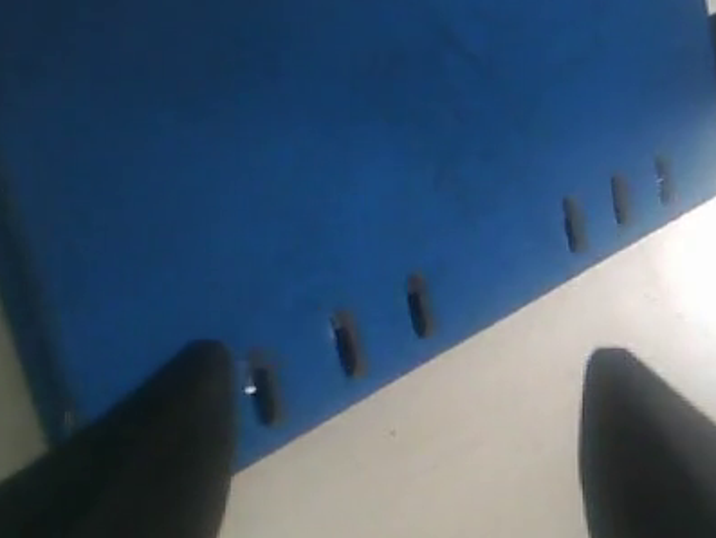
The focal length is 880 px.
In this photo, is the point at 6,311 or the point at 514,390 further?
the point at 514,390

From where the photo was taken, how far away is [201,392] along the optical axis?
0.10 m

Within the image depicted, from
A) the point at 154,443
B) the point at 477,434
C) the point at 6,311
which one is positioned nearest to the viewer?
the point at 154,443

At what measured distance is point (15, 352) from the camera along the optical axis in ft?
0.56

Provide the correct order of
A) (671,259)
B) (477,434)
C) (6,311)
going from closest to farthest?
1. (6,311)
2. (477,434)
3. (671,259)

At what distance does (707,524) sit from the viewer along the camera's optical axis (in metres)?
0.08

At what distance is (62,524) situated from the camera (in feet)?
0.24

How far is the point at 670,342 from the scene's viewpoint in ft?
0.96

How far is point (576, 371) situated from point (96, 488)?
201 millimetres

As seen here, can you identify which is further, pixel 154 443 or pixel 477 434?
pixel 477 434

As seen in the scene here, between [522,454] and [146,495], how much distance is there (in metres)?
0.17

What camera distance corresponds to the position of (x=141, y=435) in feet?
0.30

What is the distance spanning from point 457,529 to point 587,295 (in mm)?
85

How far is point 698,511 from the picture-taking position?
3.32 inches

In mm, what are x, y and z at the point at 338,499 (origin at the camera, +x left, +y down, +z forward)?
(4, 52, 207)

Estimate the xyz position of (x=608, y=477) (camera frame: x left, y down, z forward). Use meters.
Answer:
(-0.031, 0.026, 0.110)

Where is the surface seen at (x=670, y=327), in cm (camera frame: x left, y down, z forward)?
(-10.5, 2.0, 29.3)

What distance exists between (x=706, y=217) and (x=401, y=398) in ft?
0.52

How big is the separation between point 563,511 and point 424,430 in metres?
0.06

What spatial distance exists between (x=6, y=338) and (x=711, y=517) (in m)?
0.13

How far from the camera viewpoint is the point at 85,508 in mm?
76

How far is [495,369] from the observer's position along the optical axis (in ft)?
0.79

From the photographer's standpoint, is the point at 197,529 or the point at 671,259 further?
the point at 671,259
